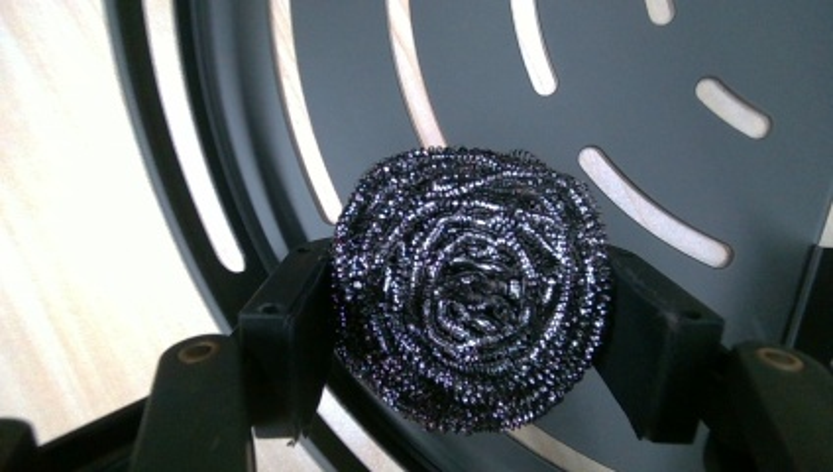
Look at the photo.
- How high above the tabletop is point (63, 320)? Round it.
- about 0cm
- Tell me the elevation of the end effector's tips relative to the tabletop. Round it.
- about 3cm
